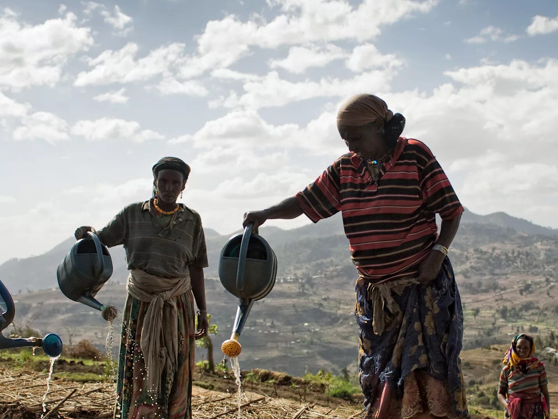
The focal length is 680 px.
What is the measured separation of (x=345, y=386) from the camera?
1038 cm

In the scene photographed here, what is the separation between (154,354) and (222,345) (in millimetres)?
1000

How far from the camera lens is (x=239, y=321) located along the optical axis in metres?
3.85

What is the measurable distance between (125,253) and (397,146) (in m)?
2.32

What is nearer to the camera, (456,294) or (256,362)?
(456,294)

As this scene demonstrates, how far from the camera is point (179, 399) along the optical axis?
4637 millimetres

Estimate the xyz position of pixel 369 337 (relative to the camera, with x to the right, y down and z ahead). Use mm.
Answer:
(498, 697, 3663)

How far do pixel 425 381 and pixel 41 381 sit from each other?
15.4 ft

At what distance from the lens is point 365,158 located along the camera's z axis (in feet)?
11.8

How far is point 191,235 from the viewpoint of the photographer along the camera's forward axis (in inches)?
187

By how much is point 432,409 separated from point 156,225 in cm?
221

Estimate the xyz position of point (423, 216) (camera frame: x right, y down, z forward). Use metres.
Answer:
(0.76, 0.04, 3.56)

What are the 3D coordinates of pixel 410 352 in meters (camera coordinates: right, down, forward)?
(0.68, 0.74, 3.44)

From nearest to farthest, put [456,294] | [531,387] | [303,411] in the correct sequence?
[456,294] < [303,411] < [531,387]

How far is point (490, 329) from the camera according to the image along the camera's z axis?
229ft

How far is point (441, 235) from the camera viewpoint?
3460 millimetres

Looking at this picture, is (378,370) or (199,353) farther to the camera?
(199,353)

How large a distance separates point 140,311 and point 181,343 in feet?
1.18

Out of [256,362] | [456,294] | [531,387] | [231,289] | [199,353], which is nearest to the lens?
[456,294]

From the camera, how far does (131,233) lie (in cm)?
464

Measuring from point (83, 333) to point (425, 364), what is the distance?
74.1 meters

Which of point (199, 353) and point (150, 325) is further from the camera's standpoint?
point (199, 353)

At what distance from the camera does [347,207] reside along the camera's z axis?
3.66 meters
